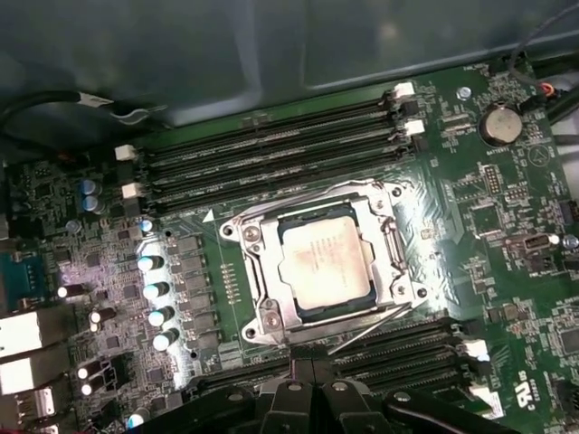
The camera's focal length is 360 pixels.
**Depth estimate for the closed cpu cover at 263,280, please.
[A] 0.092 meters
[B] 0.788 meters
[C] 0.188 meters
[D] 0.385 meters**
C

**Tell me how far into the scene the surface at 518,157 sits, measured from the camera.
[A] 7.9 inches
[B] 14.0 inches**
A

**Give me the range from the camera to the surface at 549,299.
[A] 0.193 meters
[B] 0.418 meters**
A

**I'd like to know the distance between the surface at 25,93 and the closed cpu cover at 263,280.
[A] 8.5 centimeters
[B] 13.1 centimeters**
B

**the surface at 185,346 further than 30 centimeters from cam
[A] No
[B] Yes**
A

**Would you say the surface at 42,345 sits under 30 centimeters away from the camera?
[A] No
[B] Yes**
B

